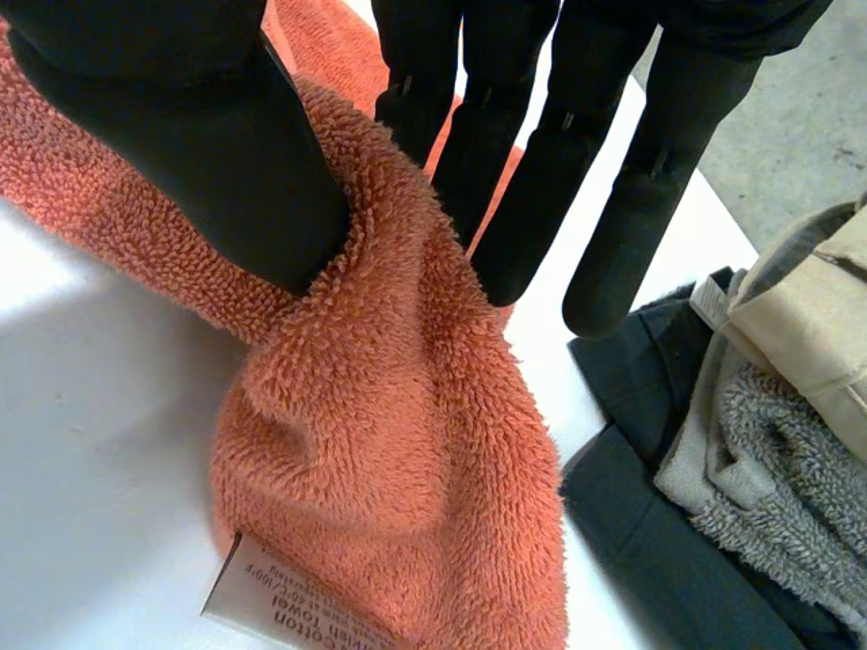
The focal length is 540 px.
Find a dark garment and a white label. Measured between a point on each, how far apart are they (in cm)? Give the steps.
Dark garment: pixel (682, 581), depth ≈ 20.2 cm
White label: pixel (709, 298), depth ≈ 29.2 cm
Difference in the image plane ≈ 12.6 cm
Depth difference = 29.2 - 20.2 = 9.0 cm
Total distance = √(difference in the image plane² + depth difference²) = √(12.6² + 9.0²) = 15.5 cm
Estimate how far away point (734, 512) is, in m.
0.20
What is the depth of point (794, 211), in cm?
52.8
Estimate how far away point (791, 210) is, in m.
0.53
